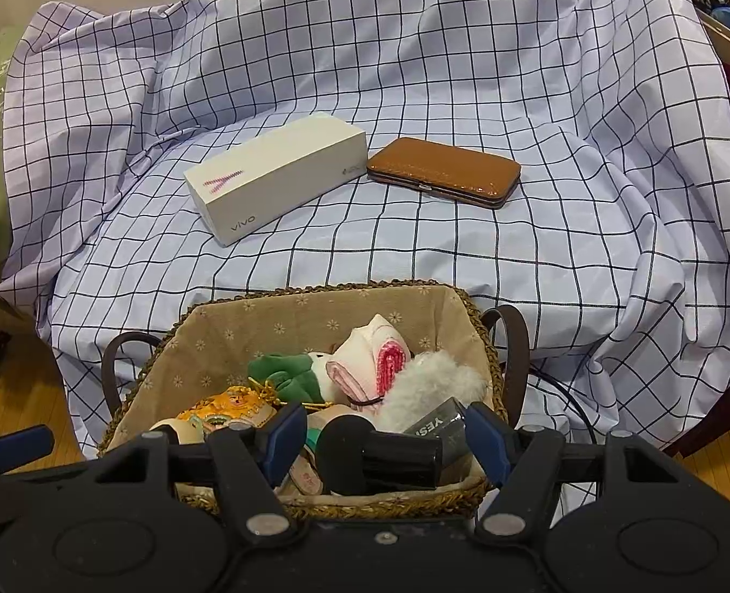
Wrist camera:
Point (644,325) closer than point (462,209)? Yes
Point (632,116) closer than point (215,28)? Yes
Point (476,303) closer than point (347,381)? No
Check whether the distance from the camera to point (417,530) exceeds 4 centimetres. Yes
